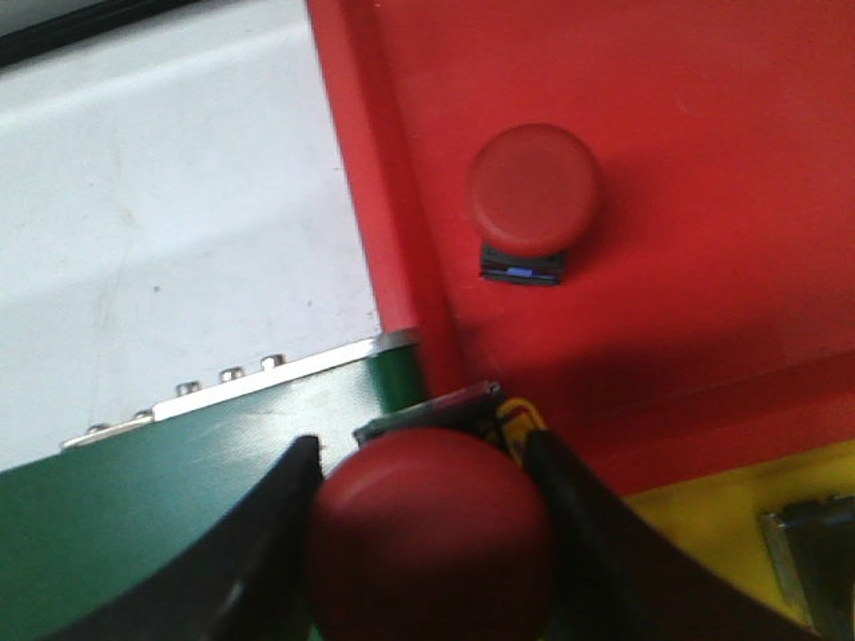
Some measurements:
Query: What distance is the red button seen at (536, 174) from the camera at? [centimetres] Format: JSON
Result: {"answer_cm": 18.6}
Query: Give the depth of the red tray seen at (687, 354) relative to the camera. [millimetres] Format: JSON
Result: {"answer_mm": 244}
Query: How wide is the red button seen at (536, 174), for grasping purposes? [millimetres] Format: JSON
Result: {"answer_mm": 37}
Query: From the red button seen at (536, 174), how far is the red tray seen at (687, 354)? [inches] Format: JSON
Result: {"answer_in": 4.1}
